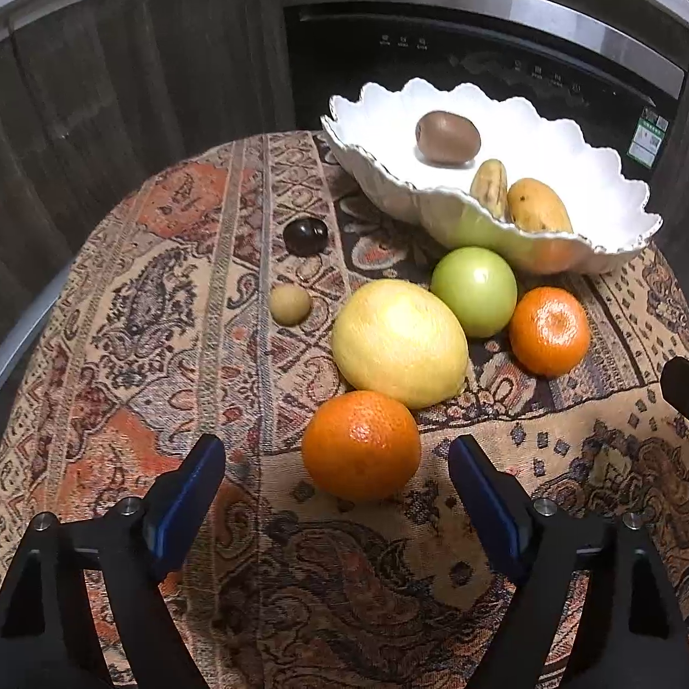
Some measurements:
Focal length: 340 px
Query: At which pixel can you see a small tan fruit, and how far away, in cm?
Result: x=290, y=304, 17.9 cm
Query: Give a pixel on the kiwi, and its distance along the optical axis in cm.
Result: x=447, y=139, 24.1 cm
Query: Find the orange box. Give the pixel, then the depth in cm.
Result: This photo doesn't show any orange box.
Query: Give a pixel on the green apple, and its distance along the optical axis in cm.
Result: x=473, y=291, 15.4 cm
